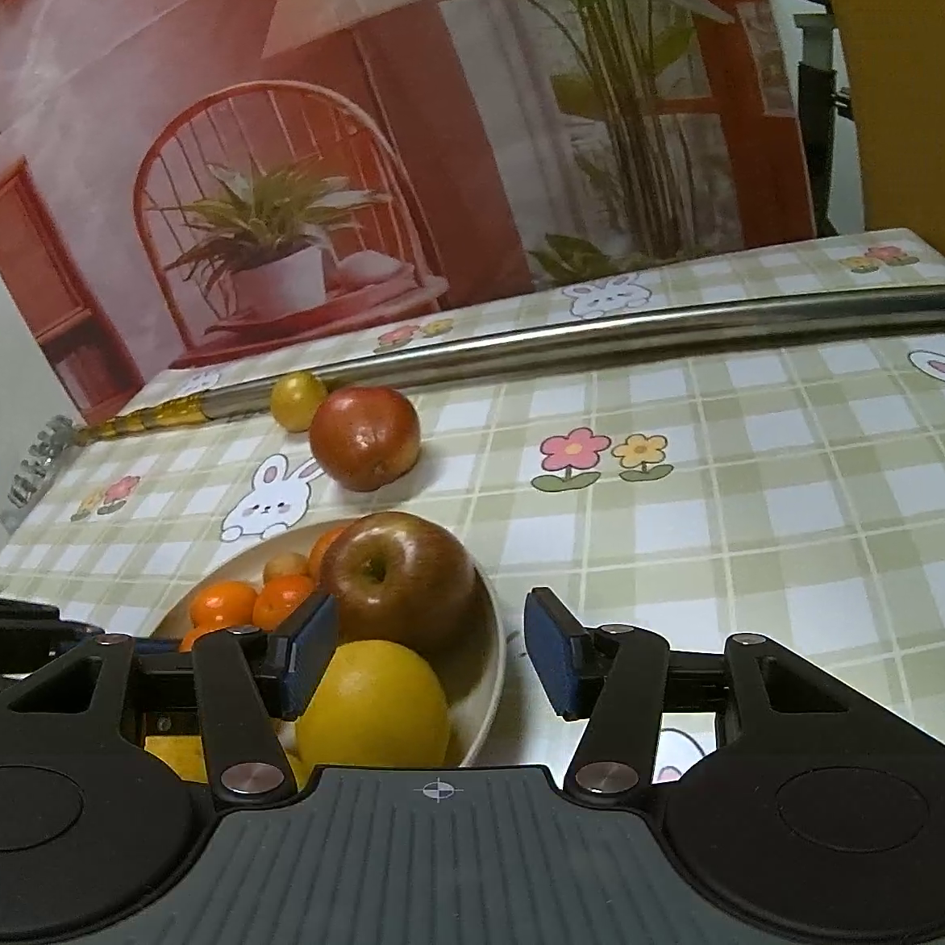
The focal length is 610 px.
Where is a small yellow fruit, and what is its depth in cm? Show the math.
Pixel: (295, 397)
Endpoints: (280, 424), (310, 373)
Size in pixels = √((310 - 280)² + (424 - 373)²) = 59 px
Physical size ≈ 4.6 cm
Distance from the camera = focal length × physical size / size in pixels = 610 × 4.6 / 59 = 47.6 cm
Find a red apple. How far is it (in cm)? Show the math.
Pixel: (367, 440)
Endpoints: (309, 439), (420, 439)
Size in pixels = 420 - 309 = 111 px
Physical size ≈ 7.0 cm
Distance from the camera = focal length × physical size / size in pixels = 610 × 7.0 / 111 = 38.5 cm
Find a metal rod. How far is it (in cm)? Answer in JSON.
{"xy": [917, 310], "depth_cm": 29.5}
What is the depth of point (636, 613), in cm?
24.0
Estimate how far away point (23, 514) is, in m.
0.670
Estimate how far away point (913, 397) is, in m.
0.263
